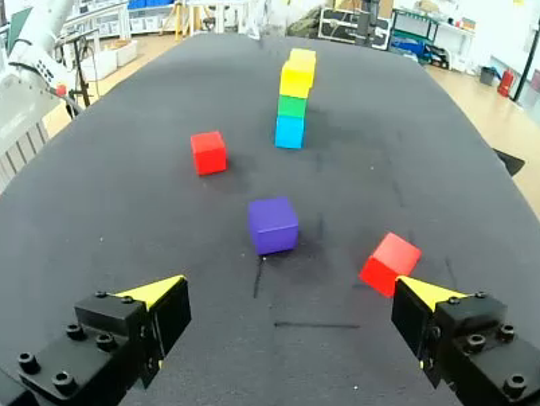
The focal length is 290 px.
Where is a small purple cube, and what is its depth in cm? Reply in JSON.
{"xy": [273, 221], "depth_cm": 19.8}
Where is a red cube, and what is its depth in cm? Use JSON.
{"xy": [395, 257], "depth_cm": 18.3}
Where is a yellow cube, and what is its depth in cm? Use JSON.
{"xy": [297, 73], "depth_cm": 27.6}
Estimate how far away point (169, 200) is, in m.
0.238
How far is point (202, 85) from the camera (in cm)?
44.0
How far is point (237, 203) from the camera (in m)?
0.247
